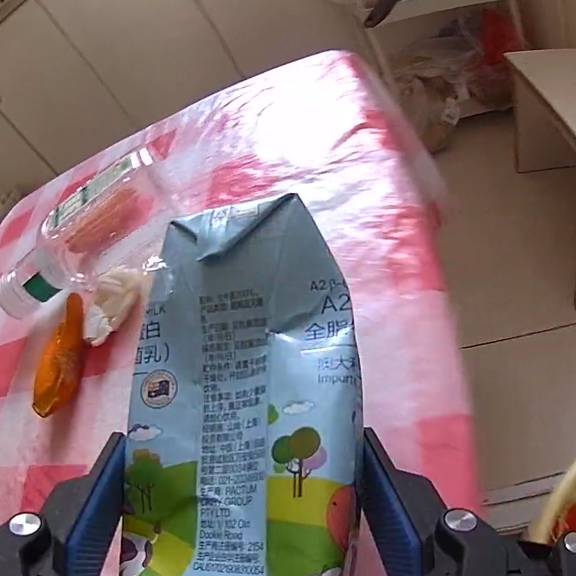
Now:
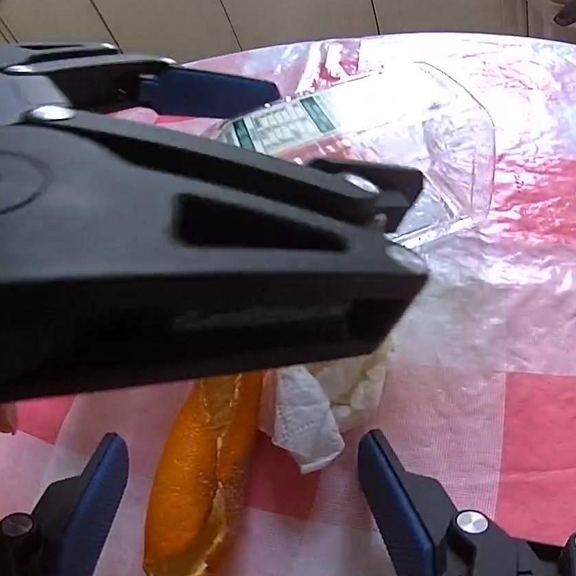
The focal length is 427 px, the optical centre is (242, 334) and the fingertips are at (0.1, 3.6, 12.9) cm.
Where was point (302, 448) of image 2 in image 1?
[92, 334]
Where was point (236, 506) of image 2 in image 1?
[69, 366]
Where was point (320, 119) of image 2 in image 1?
[84, 198]
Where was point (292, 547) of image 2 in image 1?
[100, 386]
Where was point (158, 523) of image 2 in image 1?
[37, 383]
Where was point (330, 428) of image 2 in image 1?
[104, 324]
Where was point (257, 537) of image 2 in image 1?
[87, 388]
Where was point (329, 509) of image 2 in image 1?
[114, 364]
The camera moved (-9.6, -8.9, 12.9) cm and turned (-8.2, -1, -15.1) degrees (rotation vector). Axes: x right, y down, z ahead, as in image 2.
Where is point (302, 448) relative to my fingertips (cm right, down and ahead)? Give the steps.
Same point in image 1: (92, 334)
Lens distortion: small
Corrected for the turn = (92, 334) rotated by (8.2, 1, 15.1) degrees = (111, 235)
Shift in y = 235 - 448 = -213 px
Pixels from centre = 235 - 334 = -99 px
Depth = (focal length * move down - pixels from centre * move ahead) / shift = (427 * (-8.9) - (-99) * 12.9) / (-213) = (-3800.3 - (-1277.1)) / (-213) = -2523.2 / (-213) = 11.8 cm
Right of the camera = (x - centre x) * depth / focal length = (302 - 242) * 11.8 / 427 = 1.7 cm
Down from the camera = (y - centre y) * depth / focal length = (448 - 334) * 11.8 / 427 = 3.2 cm
From the fingertips = (right, down, depth) - fingertips = (1.7, 3.2, 11.8) - (0.1, 3.6, 12.9) = (1.6, -0.4, -1.1) cm
If I closed now, would that point be between the fingertips? yes
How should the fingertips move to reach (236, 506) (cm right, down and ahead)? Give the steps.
Same point in image 1: (69, 366)
Lens distortion: small
Corrected for the turn = (69, 366) rotated by (8.2, 1, 15.1) degrees = (82, 260)
Shift in y = 260 - 506 = -246 px
Pixels from centre = 260 - 334 = -74 px
Depth = (focal length * move down - pixels from centre * move ahead) / shift = (427 * (-8.9) - (-74) * 12.9) / (-246) = (-3800.3 - (-954.6)) / (-246) = -2845.7 / (-246) = 11.6 cm
Right of the camera: about -0.2 cm
Down from the camera: about 4.9 cm
From the fingertips = (right, down, depth) - fingertips = (-0.2, 4.9, 11.6) - (0.1, 3.6, 12.9) = (-0.3, 1.3, -1.3) cm
If I closed now, would that point be between the fingertips? yes
